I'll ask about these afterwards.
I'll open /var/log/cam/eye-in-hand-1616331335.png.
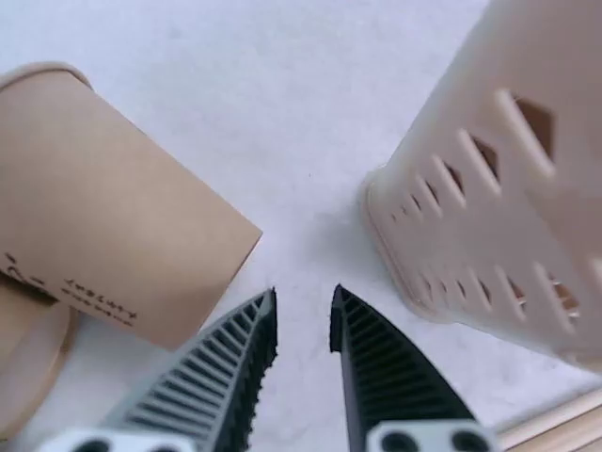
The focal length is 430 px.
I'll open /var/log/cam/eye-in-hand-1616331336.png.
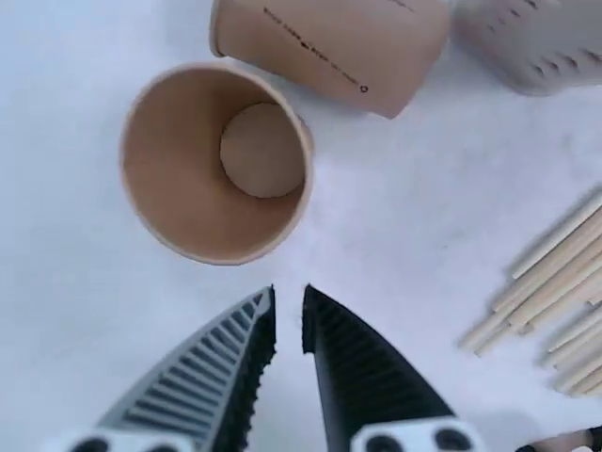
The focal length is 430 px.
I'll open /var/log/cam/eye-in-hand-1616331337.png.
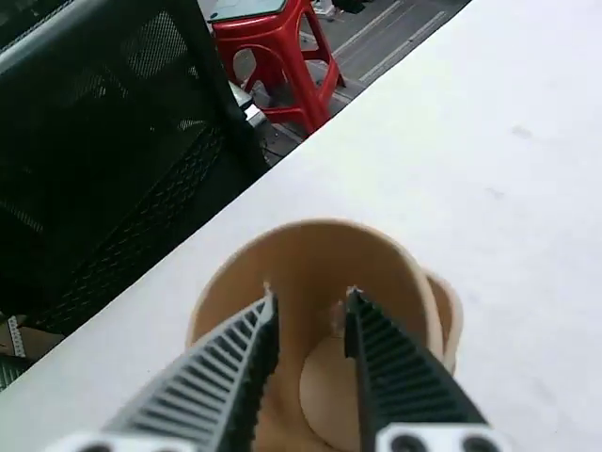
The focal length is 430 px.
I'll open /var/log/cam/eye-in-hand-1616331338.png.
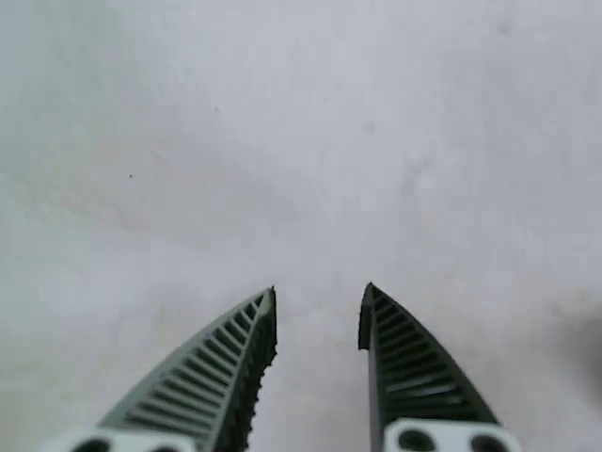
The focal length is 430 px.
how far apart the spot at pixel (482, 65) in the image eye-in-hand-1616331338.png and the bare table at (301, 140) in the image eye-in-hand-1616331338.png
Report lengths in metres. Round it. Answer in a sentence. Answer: The segment joining the spot at pixel (482, 65) in the image eye-in-hand-1616331338.png and the bare table at (301, 140) in the image eye-in-hand-1616331338.png has a length of 0.06 m.
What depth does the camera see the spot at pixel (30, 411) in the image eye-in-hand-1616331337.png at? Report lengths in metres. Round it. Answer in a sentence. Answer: The z-distance from the camera to the spot at pixel (30, 411) in the image eye-in-hand-1616331337.png is 0.31 m.
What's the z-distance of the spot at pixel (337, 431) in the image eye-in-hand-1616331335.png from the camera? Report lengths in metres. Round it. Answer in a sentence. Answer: The spot at pixel (337, 431) in the image eye-in-hand-1616331335.png lies at roughly 0.17 m from the camera.
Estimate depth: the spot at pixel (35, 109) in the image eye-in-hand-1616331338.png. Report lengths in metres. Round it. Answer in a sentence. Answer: From the look of it, the spot at pixel (35, 109) in the image eye-in-hand-1616331338.png is 0.14 m from the camera.
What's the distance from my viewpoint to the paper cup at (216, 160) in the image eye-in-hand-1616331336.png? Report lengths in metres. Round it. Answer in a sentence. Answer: The distance between the camera and the paper cup at (216, 160) in the image eye-in-hand-1616331336.png comes out to 0.23 m.
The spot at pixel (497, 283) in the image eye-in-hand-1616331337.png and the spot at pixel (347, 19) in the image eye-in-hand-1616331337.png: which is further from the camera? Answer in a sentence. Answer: Of the spot at pixel (497, 283) in the image eye-in-hand-1616331337.png and the spot at pixel (347, 19) in the image eye-in-hand-1616331337.png, the more remote from the camera is the spot at pixel (347, 19) in the image eye-in-hand-1616331337.png.
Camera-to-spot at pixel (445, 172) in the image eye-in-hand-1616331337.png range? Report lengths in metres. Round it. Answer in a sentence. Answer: The distance between the lens and the spot at pixel (445, 172) in the image eye-in-hand-1616331337.png is 0.30 m.
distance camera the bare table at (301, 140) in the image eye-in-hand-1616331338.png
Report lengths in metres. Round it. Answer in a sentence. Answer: The depth at the bare table at (301, 140) in the image eye-in-hand-1616331338.png is 0.14 m.
